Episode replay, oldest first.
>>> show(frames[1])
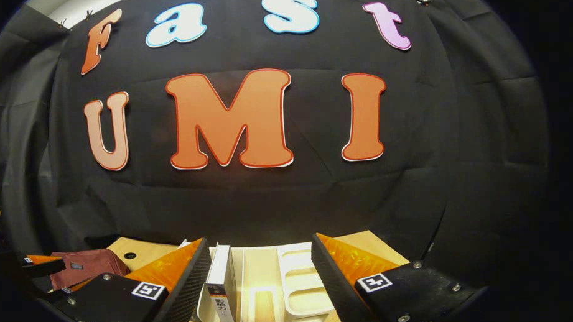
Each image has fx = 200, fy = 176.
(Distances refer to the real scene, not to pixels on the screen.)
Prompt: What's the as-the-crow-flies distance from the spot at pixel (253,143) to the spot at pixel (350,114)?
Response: 298 mm

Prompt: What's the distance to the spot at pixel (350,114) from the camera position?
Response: 559 mm

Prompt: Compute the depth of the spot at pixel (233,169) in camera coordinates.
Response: 554 mm

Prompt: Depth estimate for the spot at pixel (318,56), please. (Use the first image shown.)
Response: 514 mm

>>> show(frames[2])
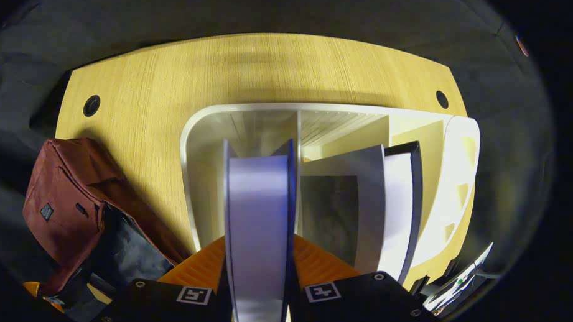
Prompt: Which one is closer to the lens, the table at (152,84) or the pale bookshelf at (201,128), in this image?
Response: the pale bookshelf

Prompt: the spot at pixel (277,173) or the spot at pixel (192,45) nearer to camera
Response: the spot at pixel (277,173)

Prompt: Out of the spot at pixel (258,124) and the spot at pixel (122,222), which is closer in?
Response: the spot at pixel (258,124)

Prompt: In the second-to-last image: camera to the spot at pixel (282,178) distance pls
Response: 584 mm

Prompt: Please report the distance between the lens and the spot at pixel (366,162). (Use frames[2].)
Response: 121 mm

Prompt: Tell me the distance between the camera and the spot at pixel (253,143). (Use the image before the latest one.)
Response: 534 mm

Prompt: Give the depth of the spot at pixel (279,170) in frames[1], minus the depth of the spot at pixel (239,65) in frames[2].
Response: 252 mm

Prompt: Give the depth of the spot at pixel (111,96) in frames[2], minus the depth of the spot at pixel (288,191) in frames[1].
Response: -332 mm

